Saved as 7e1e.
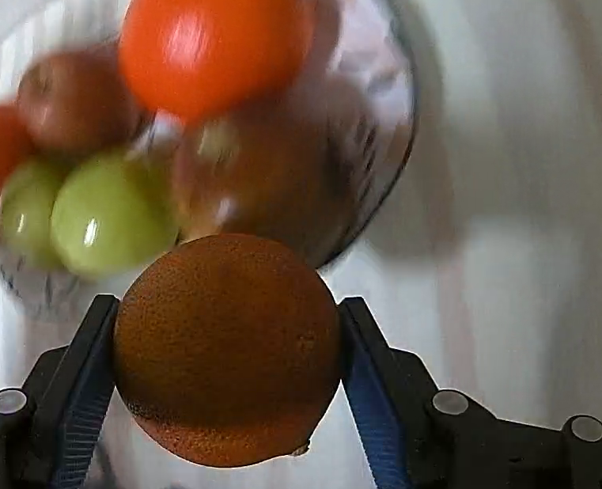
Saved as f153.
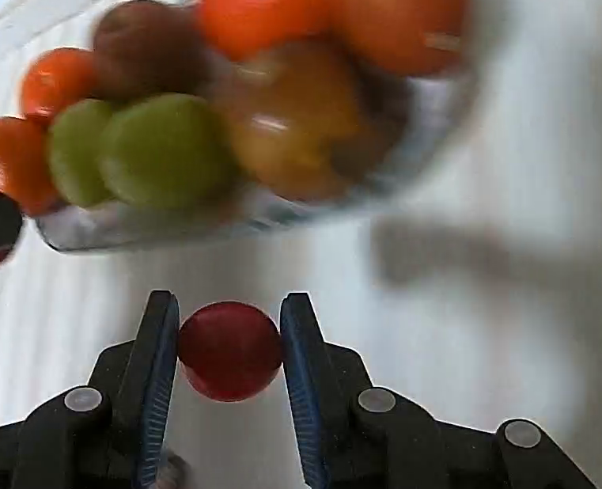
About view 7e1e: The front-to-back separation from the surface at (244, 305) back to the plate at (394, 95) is 8 cm.
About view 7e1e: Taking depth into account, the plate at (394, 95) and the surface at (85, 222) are 14 cm apart.
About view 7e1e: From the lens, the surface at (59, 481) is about 6 cm away.
